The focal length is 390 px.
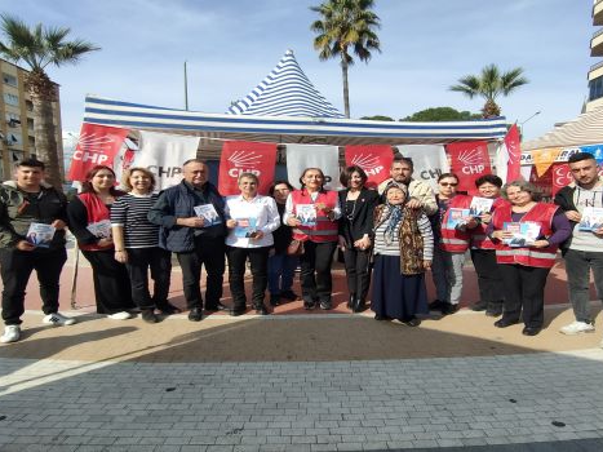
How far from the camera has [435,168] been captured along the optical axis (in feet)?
25.0

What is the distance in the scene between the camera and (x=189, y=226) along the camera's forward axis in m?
4.39

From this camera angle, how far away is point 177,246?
14.7 ft

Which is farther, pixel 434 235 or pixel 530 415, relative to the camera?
pixel 434 235

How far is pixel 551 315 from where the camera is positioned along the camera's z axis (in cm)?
489

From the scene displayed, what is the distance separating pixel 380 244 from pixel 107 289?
338cm

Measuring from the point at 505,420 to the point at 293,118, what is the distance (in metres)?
6.71

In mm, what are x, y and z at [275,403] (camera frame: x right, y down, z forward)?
(-193, 1333, 2902)

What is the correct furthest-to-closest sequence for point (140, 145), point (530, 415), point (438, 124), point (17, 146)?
point (17, 146), point (438, 124), point (140, 145), point (530, 415)

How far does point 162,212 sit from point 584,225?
4462 millimetres

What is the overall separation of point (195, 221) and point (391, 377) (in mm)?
2596

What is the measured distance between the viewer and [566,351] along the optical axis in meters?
3.78

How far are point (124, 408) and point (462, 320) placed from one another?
3.79m

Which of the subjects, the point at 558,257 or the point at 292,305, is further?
the point at 558,257

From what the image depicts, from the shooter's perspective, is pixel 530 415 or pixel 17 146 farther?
pixel 17 146

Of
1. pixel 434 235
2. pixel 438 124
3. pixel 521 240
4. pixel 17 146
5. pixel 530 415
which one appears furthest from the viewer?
pixel 17 146

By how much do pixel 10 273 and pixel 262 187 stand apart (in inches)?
146

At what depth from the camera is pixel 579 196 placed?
401 cm

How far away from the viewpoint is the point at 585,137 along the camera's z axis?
7705 mm

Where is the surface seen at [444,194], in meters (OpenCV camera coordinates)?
(1.86, -0.41, 4.97)

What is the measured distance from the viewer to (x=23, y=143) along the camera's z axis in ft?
165

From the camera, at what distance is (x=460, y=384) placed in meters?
3.16

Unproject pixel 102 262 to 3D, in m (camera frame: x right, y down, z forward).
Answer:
(-2.38, 0.44, 4.67)
